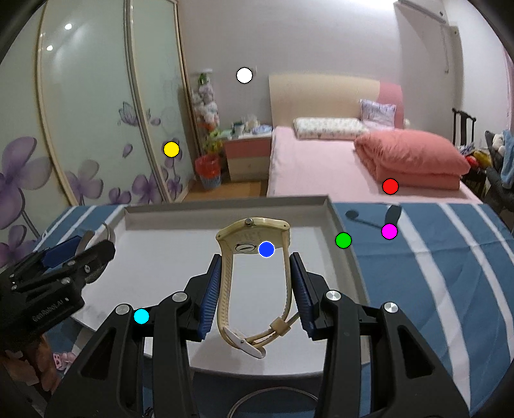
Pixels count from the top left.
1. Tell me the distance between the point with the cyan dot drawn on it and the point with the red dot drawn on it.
Looks like 44.0 inches.
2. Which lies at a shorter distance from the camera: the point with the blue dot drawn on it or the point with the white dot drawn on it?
The point with the blue dot drawn on it is nearer.
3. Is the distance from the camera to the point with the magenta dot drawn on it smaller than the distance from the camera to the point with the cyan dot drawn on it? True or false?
False
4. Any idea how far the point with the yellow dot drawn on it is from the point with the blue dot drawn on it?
That's roughly 70.2 inches.
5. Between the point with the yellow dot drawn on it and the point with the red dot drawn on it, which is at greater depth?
My answer is the point with the yellow dot drawn on it.
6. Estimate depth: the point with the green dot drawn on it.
The depth is 7.6 inches.
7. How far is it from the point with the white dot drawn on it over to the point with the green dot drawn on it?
Around 80.5 inches.
